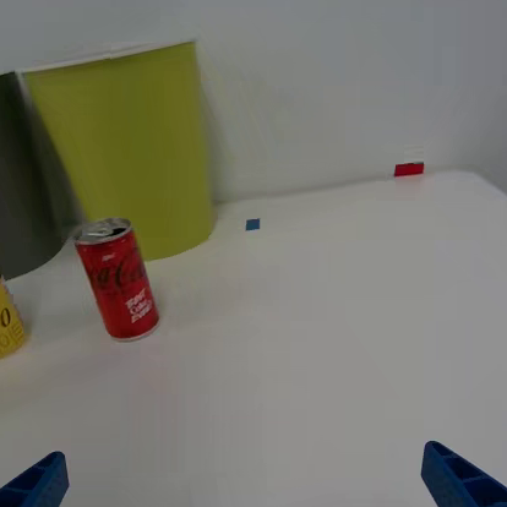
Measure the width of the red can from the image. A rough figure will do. Around 5 cm.
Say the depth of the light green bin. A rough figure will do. Around 51 cm.
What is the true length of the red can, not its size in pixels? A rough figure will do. Around 11 cm.
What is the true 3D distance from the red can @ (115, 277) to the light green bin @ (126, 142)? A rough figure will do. Around 18 cm.
